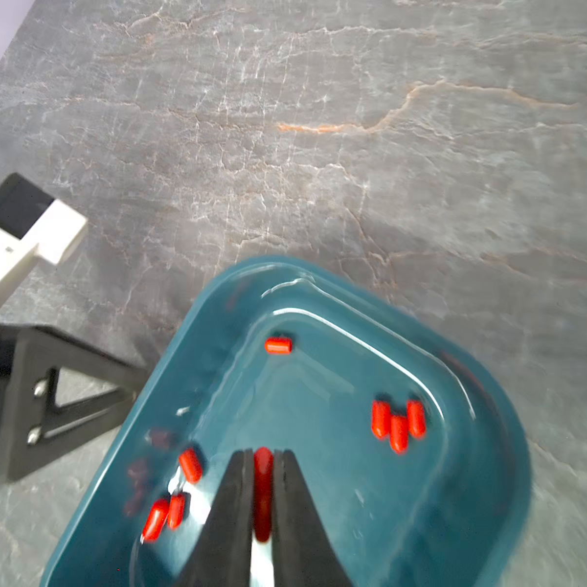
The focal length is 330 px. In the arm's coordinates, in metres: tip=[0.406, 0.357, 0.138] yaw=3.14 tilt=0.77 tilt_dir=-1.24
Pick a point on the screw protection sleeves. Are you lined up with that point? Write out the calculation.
Screw protection sleeves: at (263, 472)
Spot straight below the gripper: (260, 473)
Offset right in the picture ~ 0.004 m
Offset up in the picture ~ 0.003 m
Picture right, in the arm's axes = (cos(yaw), sin(yaw)) = (cos(3.14), sin(3.14)) = (-1.000, 0.002)
Picture up, in the arm's axes = (-sin(yaw), cos(yaw)) = (-0.002, -1.000)
Move = offset right * picture right + offset up * picture up = 0.004 * (-1.000, 0.002) + 0.003 * (-0.002, -1.000) = (-0.004, -0.003) m
Target = tip + move = (0.406, 0.357) + (-0.004, -0.003) = (0.402, 0.354) m
Length of the move = sqrt((-0.004)**2 + (-0.003)**2) = 0.005 m
Lined up (within 0.02 m)? 0.005 < 0.02, so yes
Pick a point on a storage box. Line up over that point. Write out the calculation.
Storage box: at (504, 447)
Spot straight below the gripper: (260, 473)
Offset right in the picture ~ 0.082 m
Offset up in the picture ~ -0.001 m
Picture right, in the arm's axes = (cos(yaw), sin(yaw)) = (cos(3.14), sin(3.14)) = (-1.000, 0.002)
Picture up, in the arm's axes = (-sin(yaw), cos(yaw)) = (-0.002, -1.000)
Move = offset right * picture right + offset up * picture up = 0.082 * (-1.000, 0.002) + (-0.001) * (-0.002, -1.000) = (-0.082, 0.001) m
Target = tip + move = (0.406, 0.357) + (-0.082, 0.001) = (0.324, 0.358) m
Length of the move = sqrt((-0.082)**2 + 0.001**2) = 0.082 m
Lined up already (within 0.02 m)? 0.082 >= 0.02, so no
